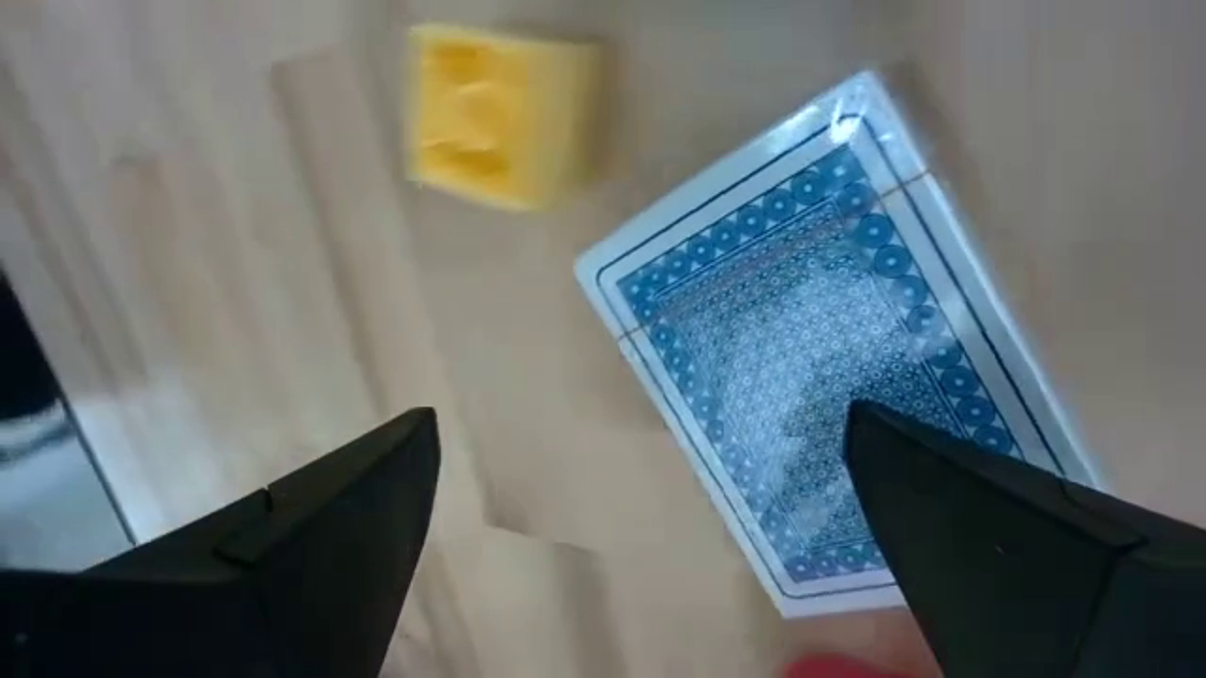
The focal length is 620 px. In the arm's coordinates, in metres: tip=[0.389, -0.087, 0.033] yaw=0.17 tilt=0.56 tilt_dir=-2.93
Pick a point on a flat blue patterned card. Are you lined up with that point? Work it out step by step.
Flat blue patterned card: at (830, 339)
Spot straight below the gripper: (720, 377)
Error right in the picture: about 0.020 m
Error up in the picture: about 0.013 m
Picture right, in the arm's axes = (cos(yaw), sin(yaw)) = (cos(0.17), sin(0.17)) = (0.986, 0.169)
Picture up, in the arm's axes = (-sin(yaw), cos(yaw)) = (-0.169, 0.986)
Move = error right * picture right + error up * picture up = 0.020 * (0.986, 0.169) + 0.013 * (-0.169, 0.986) = (0.018, 0.016) m
Goal = tip + move = (0.389, -0.087) + (0.018, 0.016) = (0.407, -0.071) m
Length of the move = sqrt(0.018^2 + 0.016^2) = 0.024 m
Lined up (within 0.02 m)? 0.024 >= 0.02, so no
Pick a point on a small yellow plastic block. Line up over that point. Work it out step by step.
Small yellow plastic block: at (500, 113)
Spot straight below the gripper: (720, 377)
Error right in the picture: about -0.047 m
Error up in the picture: about 0.053 m
Picture right, in the arm's axes = (cos(yaw), sin(yaw)) = (cos(0.17), sin(0.17)) = (0.986, 0.169)
Picture up, in the arm's axes = (-sin(yaw), cos(yaw)) = (-0.169, 0.986)
Move = error right * picture right + error up * picture up = -0.047 * (0.986, 0.169) + 0.053 * (-0.169, 0.986) = (-0.055, 0.044) m
Goal = tip + move = (0.389, -0.087) + (-0.055, 0.044) = (0.334, -0.043) m
Length of the move = sqrt((-0.055)^2 + 0.044^2) = 0.070 m
Lined up before the move (within 0.02 m)? 0.070 >= 0.02, so no
